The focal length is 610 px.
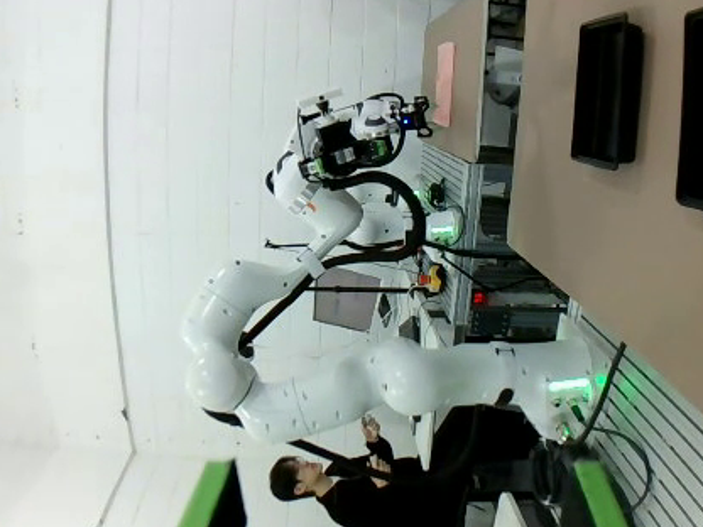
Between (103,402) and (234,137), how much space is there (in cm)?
183.4

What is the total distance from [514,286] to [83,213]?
8.096ft

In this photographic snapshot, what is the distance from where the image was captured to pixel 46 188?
3298mm

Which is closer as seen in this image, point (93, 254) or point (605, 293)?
point (605, 293)

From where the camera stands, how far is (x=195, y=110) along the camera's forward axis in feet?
10.933

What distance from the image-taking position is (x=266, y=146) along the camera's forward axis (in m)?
3.422

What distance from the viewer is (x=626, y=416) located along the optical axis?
2.918 feet

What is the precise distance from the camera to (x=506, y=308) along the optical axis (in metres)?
2.342

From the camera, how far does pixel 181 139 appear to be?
11.000 ft

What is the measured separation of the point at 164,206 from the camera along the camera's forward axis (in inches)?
134.43

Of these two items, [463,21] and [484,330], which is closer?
[463,21]

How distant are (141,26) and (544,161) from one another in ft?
9.797

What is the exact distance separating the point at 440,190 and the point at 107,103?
2068 mm

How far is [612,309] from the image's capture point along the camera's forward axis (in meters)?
0.704

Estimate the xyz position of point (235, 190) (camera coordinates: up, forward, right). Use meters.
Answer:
(0.427, 3.447, -0.670)

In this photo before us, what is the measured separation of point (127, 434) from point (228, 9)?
2.682 meters

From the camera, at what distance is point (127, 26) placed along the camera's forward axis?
319.1 centimetres

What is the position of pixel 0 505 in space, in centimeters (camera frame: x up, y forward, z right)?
(-132.4, 283.9, -201.7)

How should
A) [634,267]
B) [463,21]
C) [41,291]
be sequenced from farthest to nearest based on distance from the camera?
1. [41,291]
2. [463,21]
3. [634,267]

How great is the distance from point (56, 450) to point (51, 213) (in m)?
1.507

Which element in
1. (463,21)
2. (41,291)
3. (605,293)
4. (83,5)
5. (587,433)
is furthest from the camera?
(41,291)

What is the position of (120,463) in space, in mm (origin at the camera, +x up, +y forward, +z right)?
(-1233, 3488, -1472)

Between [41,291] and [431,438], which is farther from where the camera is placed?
[41,291]
